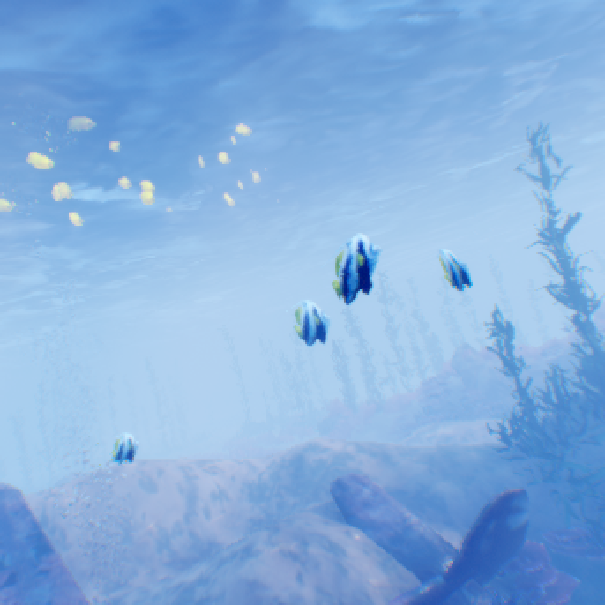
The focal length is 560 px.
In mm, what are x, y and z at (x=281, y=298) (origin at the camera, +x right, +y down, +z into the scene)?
(-3126, -802, 74119)

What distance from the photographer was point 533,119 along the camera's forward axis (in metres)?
26.4

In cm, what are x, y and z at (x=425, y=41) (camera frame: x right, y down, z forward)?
(354, -769, 1628)

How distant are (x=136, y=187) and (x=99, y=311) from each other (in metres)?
29.1

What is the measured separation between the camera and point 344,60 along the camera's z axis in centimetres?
1608

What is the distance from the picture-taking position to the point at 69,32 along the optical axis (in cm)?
1145

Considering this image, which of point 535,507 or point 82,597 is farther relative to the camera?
point 535,507

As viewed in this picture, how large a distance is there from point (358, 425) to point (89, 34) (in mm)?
22454

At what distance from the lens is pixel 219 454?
115ft

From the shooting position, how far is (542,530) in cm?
1185

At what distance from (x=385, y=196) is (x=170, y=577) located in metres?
26.9

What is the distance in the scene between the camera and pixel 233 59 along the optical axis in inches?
564

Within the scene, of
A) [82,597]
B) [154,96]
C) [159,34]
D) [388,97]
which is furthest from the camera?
[388,97]

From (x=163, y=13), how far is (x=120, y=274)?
26.1 m

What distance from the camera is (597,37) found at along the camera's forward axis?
19.3 meters

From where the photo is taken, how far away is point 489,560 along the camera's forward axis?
985cm

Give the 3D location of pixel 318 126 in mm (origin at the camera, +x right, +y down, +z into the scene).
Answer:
(503, -6552, 20363)

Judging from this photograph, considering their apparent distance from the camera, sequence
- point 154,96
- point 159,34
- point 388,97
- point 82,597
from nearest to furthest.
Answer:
point 82,597, point 159,34, point 154,96, point 388,97

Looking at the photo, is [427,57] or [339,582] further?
[427,57]

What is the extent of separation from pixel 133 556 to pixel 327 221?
2690 cm

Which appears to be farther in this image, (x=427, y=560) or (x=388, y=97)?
(x=388, y=97)

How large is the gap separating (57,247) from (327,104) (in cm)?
1563

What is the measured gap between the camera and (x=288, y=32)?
13.8m
